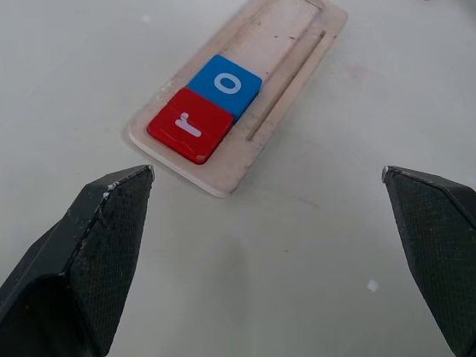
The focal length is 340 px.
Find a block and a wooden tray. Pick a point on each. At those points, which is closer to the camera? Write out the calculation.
Block: pixel (191, 125), depth ≈ 16.0 cm
Wooden tray: pixel (281, 34), depth ≈ 21.9 cm
Compare the depths: 16.0 < 21.9
Closer to the camera: block
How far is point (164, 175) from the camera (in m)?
0.151
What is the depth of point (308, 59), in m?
0.209
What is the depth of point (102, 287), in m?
0.068
